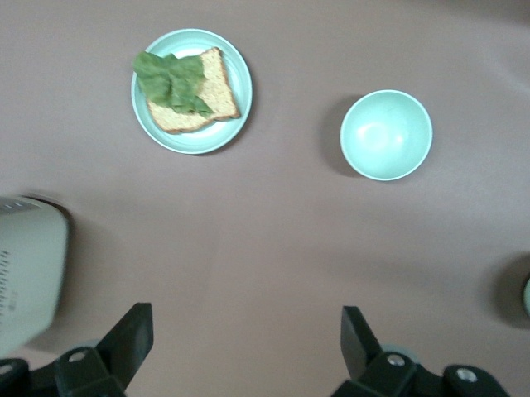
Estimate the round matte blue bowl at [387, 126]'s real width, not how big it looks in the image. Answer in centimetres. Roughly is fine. around 14cm
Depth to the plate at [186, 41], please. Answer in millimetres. around 530mm
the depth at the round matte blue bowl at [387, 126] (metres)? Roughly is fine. around 0.52m
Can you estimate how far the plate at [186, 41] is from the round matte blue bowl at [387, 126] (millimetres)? around 360mm
